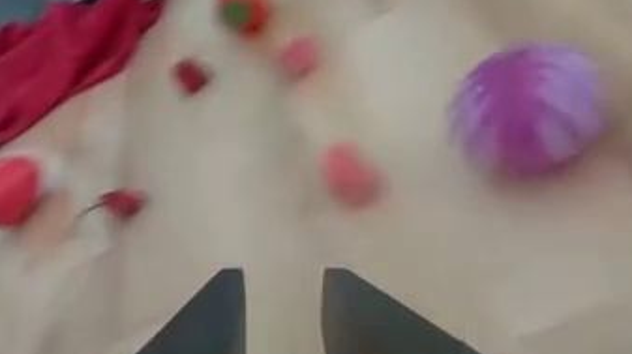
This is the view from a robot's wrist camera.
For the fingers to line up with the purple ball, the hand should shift 3.7 inches right.
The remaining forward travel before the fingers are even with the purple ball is 4.6 inches.
